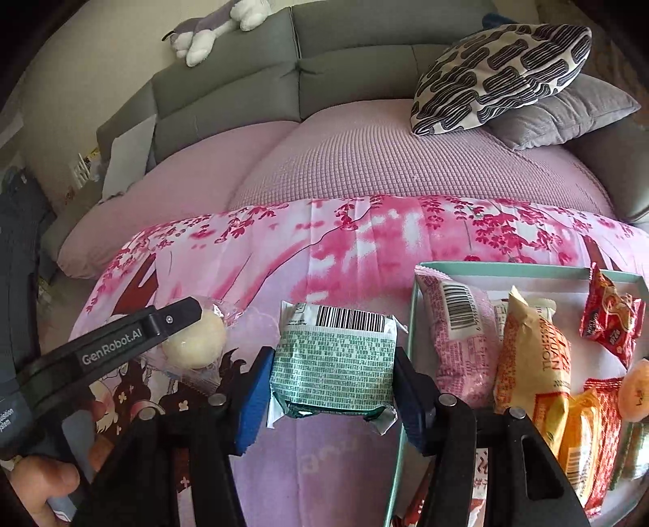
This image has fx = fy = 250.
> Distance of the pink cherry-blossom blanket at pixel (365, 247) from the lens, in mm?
233
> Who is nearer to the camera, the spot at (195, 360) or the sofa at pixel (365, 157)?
spot at (195, 360)
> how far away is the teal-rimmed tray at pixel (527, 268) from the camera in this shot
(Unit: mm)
152
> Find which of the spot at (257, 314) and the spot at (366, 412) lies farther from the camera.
spot at (257, 314)
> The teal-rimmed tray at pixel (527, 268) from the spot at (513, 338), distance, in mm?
90
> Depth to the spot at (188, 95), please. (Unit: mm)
709
